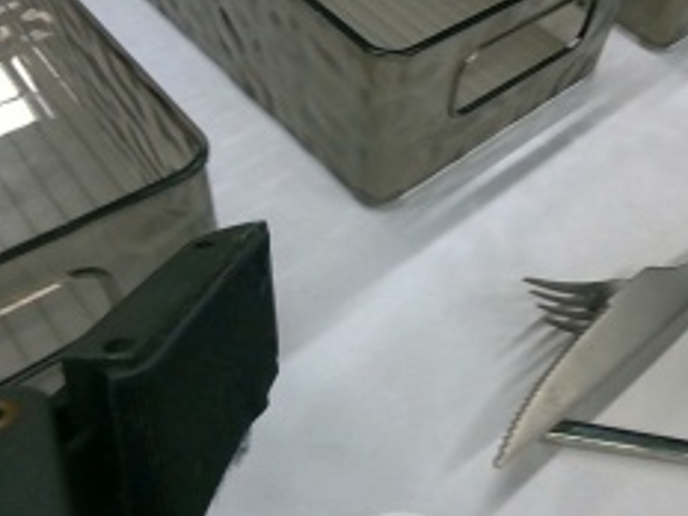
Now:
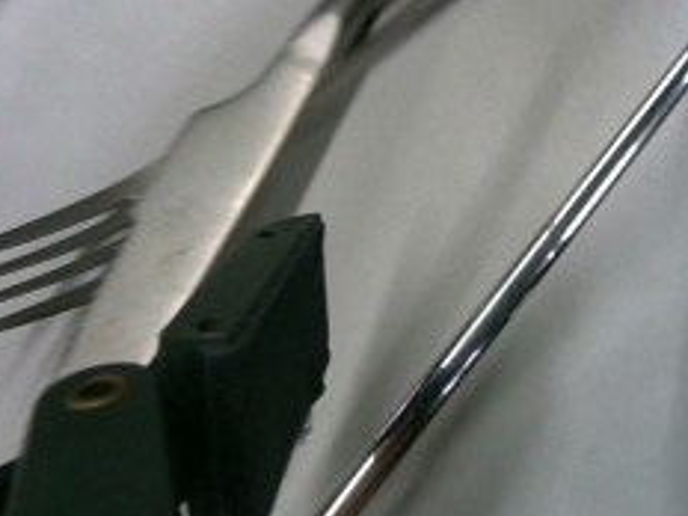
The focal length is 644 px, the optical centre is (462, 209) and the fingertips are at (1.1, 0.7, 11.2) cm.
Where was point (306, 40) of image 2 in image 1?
out of view
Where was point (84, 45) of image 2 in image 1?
[578, 205]
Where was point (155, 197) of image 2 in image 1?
[622, 299]
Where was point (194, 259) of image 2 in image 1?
[634, 339]
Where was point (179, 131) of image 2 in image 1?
[639, 271]
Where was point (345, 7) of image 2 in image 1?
out of view
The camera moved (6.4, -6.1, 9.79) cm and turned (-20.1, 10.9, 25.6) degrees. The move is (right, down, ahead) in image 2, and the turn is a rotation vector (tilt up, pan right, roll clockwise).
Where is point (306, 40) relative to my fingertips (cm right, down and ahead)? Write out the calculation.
In image 1: out of view, so can't triangulate
Estimated depth ≈ 14.3 cm
Right of the camera = (x - centre x) · depth / focal length = (306 - 462) · 14.3 / 644 = -3.5 cm
Down from the camera = (y - centre y) · depth / focal length = (40 - 209) · 14.3 / 644 = -3.8 cm
Offset = (right, down, depth) - fingertips = (-3.5, -3.8, 14.3) - (1.1, 0.7, 11.2) = (-4.6, -4.5, 3.1) cm
Between the fingers? no
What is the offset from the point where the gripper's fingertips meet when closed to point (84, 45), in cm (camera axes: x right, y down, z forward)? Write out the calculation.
In image 1: (578, 205)
Lens distortion: small
Without the rotation = (578, 205) rotated by (20.1, -10.9, -25.6) degrees = (395, -49)
Parallax in x = 395 - 84 = 311 px
Pixels from centre = 395 - 462 = -67 px
Depth = (focal length · move right - pixels from centre · move ahead) / parallax = (644 · 6.4 - (-67) · 9.79) / 311 = (4121.6 - (-655.93)) / 311 = 4777.53 / 311 = 15.4 cm
Right of the camera = (x - centre x) · depth / focal length = (84 - 462) · 15.4 / 644 = -9.0 cm
Down from the camera = (y - centre y) · depth / focal length = (45 - 209) · 15.4 / 644 = -3.9 cm
Offset = (right, down, depth) - fingertips = (-9.0, -3.9, 15.4) - (1.1, 0.7, 11.2) = (-10.1, -4.6, 4.2) cm
Between the fingers? no
